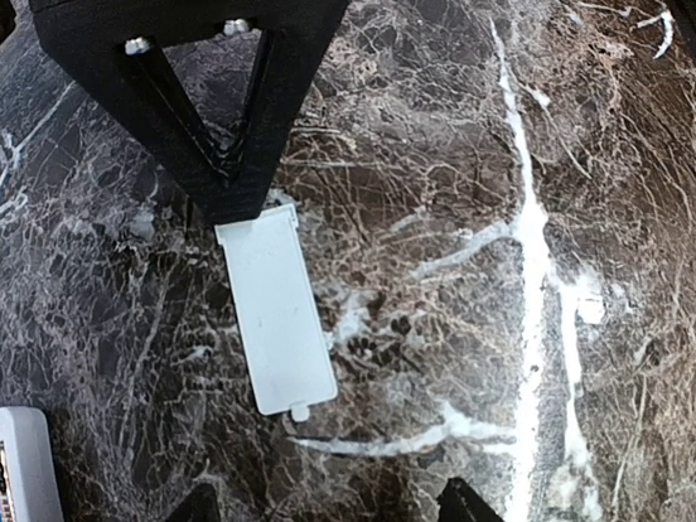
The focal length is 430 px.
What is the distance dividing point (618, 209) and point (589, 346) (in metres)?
0.052

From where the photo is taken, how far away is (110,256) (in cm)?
13.7

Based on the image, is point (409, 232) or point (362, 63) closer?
point (409, 232)

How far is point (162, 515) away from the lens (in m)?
0.109

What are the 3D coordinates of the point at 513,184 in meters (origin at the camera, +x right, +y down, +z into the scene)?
(0.057, -0.026, 0.140)

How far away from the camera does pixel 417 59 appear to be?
0.158 m

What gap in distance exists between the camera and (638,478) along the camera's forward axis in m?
0.107

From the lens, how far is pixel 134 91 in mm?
87

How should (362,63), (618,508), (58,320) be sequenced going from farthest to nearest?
(362,63)
(58,320)
(618,508)

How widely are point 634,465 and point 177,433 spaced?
147 millimetres

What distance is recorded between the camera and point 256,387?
0.121 metres

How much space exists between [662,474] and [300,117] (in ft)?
0.590

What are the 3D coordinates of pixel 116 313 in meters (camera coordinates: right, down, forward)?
(-0.077, 0.017, 0.130)

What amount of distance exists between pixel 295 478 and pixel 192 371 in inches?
1.78

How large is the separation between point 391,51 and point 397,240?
0.082 meters

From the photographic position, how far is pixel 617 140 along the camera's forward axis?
0.145m

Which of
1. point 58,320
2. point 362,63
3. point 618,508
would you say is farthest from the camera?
point 362,63

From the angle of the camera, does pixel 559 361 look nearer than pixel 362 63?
Yes

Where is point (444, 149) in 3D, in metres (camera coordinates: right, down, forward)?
(0.034, -0.039, 0.145)

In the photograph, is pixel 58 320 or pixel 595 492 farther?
pixel 58 320

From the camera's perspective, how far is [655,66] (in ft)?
0.520

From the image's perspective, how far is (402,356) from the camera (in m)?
0.124

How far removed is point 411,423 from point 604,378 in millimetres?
65
